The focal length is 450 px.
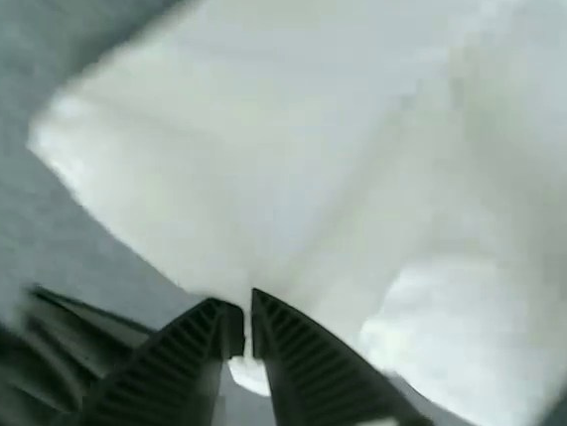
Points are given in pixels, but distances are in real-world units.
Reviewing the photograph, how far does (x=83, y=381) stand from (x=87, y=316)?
30 millimetres

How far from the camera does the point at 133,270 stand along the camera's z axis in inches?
7.92

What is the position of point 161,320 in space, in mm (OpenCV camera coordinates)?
(-58, 51, 212)

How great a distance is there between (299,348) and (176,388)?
0.030 metres

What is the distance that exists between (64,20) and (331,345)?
147 millimetres

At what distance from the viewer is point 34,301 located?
20.4cm

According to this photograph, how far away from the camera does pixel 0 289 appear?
20.5 centimetres

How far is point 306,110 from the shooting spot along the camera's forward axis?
16.3 centimetres

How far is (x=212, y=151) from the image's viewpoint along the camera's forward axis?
0.537 ft

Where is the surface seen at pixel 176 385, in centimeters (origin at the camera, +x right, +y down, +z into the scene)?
(-2.2, 3.5, 9.1)

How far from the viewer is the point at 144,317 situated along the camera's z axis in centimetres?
21.1

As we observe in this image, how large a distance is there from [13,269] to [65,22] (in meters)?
0.112

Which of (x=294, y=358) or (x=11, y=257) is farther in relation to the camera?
(x=11, y=257)

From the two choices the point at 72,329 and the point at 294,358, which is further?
the point at 72,329

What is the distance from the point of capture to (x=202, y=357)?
0.100 m

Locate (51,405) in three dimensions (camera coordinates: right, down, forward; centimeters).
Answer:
(-10.9, 9.1, 20.8)

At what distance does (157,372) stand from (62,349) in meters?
0.134

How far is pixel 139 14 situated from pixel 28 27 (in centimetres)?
4.2

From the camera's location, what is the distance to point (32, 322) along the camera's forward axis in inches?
8.07

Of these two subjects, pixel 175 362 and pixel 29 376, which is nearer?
pixel 175 362

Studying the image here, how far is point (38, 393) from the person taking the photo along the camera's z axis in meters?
0.205
